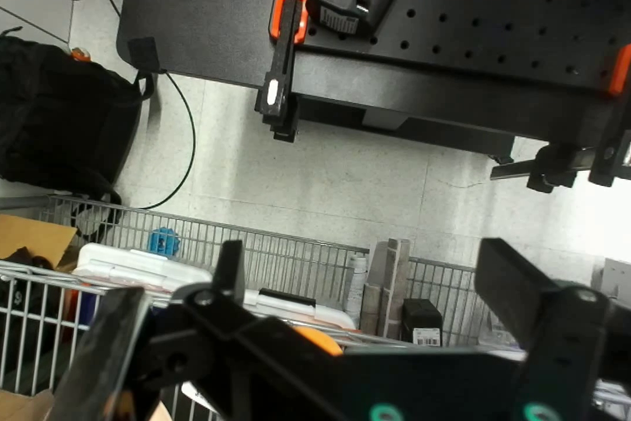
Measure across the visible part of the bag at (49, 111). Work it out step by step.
Real span ≈ 28.2 cm
Edges: (28, 184), (67, 52)
Apparent span = √((67 − 28)² + (184 − 52)²) = 138 px
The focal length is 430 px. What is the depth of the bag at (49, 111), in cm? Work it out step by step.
Distance = focal length × real span ÷ apparent span = 430 × 28.2 ÷ 138 = 87.9 cm
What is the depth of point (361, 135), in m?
1.103
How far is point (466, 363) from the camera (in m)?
0.092
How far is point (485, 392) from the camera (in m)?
0.084
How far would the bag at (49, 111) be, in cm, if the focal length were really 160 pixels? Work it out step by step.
Distance = focal length × real span ÷ apparent span = 160 × 28.2 ÷ 138 = 32.7 cm
